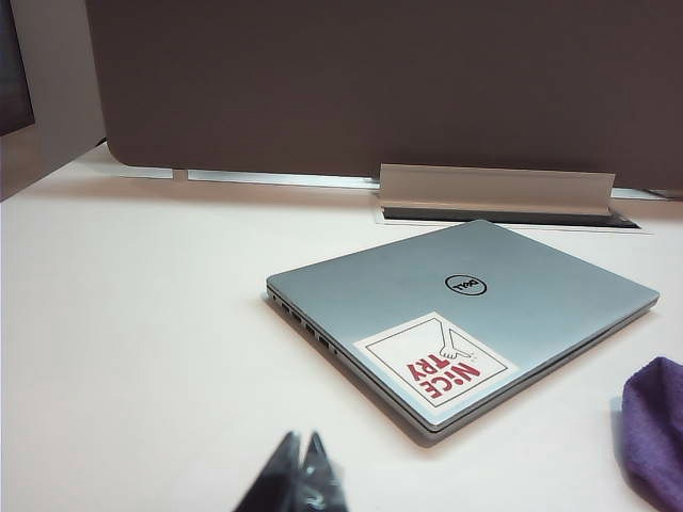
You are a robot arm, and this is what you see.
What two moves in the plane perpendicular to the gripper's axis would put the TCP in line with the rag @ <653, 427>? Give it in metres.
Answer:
0.208 metres right / 0.175 metres down
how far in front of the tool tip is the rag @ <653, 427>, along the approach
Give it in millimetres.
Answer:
Around 164 millimetres
